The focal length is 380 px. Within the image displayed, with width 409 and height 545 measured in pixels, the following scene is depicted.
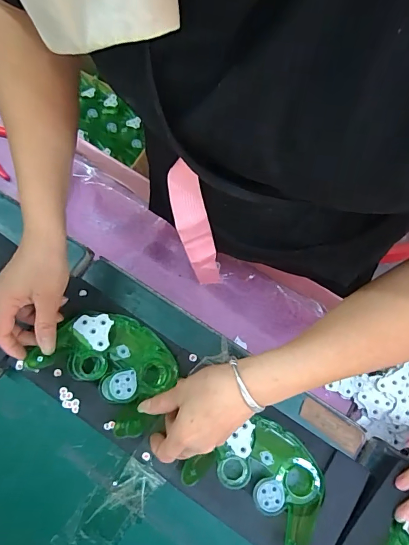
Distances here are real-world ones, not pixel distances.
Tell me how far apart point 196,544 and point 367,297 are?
1.045 ft

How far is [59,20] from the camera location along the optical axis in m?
0.22

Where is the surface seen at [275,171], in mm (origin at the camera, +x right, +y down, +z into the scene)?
(42, -57, 227)

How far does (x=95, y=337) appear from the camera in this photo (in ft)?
1.32

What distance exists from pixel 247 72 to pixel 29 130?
0.24 meters

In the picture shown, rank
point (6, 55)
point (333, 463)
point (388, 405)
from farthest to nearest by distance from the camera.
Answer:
point (388, 405)
point (333, 463)
point (6, 55)

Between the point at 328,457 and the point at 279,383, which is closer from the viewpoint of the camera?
the point at 279,383

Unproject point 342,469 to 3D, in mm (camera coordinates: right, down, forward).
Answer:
(146, 210, 380)

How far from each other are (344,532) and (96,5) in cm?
46.4

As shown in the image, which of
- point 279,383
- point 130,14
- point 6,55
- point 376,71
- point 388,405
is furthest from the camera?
point 388,405

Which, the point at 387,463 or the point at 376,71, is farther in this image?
the point at 387,463

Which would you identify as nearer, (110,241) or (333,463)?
(333,463)

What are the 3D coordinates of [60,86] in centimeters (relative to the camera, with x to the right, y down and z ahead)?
(-12.8, -16.3, 35.5)

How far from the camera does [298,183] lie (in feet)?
0.75

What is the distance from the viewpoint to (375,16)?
0.14 metres

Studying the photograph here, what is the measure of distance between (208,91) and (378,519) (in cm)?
42.1

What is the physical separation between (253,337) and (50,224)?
0.32m

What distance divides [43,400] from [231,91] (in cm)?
39.4

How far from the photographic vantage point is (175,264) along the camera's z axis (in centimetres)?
59.3

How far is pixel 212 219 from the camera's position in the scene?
35.2 cm

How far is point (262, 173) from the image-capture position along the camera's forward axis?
0.23 meters

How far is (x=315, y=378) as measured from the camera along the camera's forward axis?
0.960 feet

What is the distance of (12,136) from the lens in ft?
1.17
